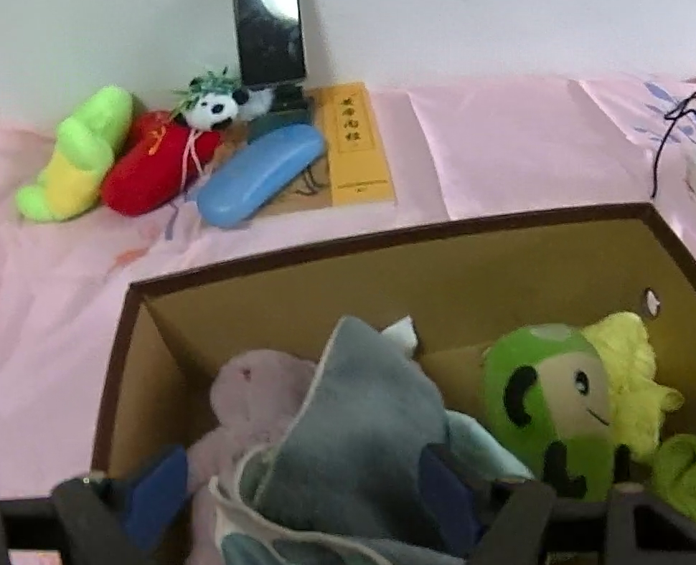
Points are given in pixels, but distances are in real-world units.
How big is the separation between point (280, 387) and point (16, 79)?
1.934 ft

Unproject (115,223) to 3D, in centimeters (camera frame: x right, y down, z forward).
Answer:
(-24.5, -6.6, 52.9)

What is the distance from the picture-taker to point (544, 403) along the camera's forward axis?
25.3 centimetres

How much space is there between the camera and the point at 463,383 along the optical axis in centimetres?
34.4

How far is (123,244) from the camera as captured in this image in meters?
0.502

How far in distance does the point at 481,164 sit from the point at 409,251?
255 mm

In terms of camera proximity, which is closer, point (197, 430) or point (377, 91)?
point (197, 430)

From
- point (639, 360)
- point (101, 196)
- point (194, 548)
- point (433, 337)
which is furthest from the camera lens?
point (101, 196)

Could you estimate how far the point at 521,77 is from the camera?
64.2 centimetres

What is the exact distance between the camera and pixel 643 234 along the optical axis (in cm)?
30.0

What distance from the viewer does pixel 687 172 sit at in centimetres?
47.3

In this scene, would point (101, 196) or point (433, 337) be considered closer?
point (433, 337)

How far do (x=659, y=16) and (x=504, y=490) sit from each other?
2.410 ft

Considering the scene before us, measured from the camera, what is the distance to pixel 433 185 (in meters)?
0.491

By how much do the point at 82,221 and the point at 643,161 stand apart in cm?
61.0

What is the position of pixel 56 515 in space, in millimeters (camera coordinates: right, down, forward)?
(-53, 42, 80)

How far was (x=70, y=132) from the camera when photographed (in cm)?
47.3

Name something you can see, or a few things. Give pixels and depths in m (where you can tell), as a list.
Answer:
- red plush (156, 161): 0.523 m
- brown cardboard box (443, 270): 0.314 m
- blue glasses case (258, 173)
- stand (282, 120)
- pale pink plush (255, 399): 0.292 m
- yellow towel (632, 380): 0.291 m
